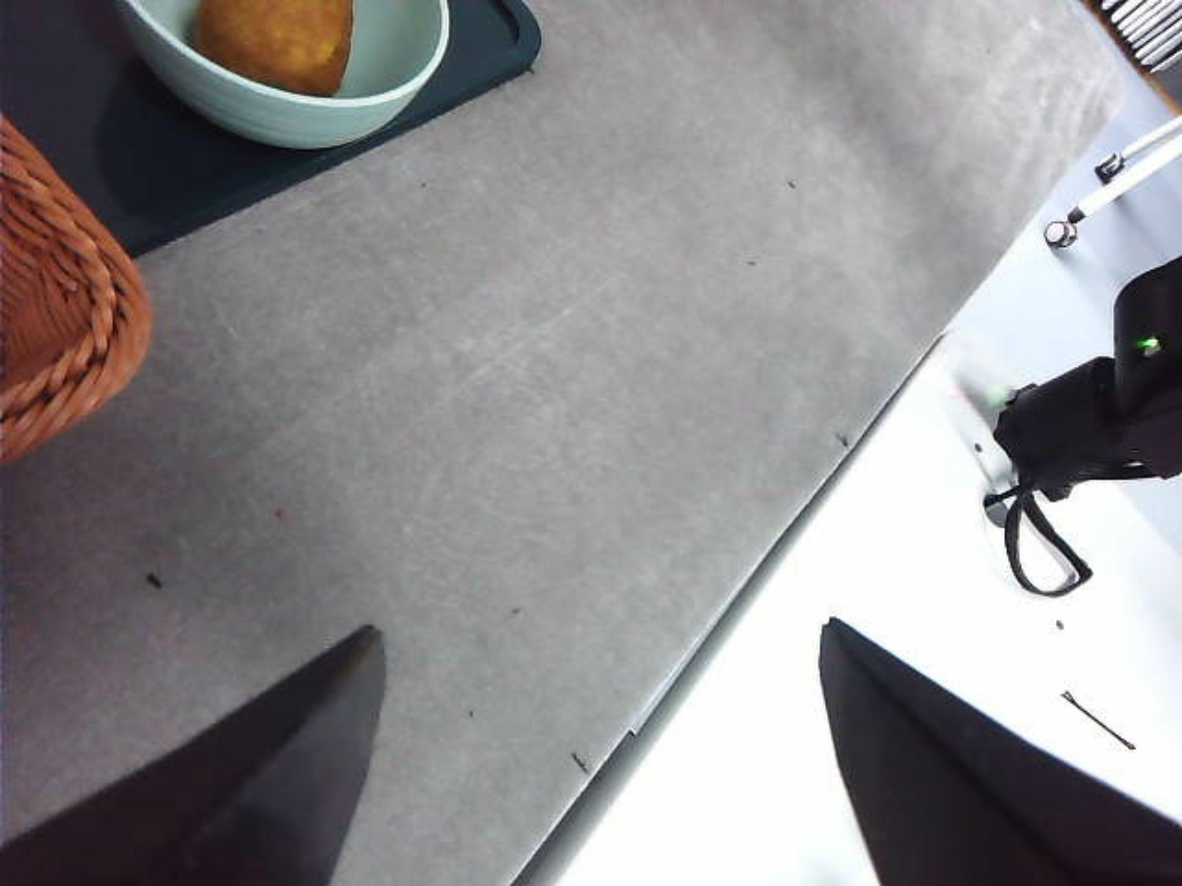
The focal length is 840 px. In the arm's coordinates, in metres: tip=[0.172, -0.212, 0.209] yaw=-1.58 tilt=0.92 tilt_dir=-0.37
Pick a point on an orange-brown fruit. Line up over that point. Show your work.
Orange-brown fruit: pixel (277, 39)
Where the gripper would land: (367, 780)
Gap right in the image ≈ -0.073 m
Gap up in the image ≈ 0.243 m
Image right, in the arm's axes = (cos(yaw), sin(yaw)) = (cos(-1.58), sin(-1.58)) = (-0.009, -1.000)
Image up, in the arm's axes = (-sin(yaw), cos(yaw)) = (1.000, -0.009)
Move = gap right · image right + gap up · image up = -0.073 · (-0.009, -1.000) + 0.243 · (1.000, -0.009) = (0.244, 0.071) m
Goal = tip + move = (0.172, -0.212) + (0.244, 0.071) = (0.416, -0.141) m
Length of the move = √(0.244² + 0.071²) = 0.254 m
Lined up to begin with (within 0.02 m)? 0.254 ≥ 0.02, so no
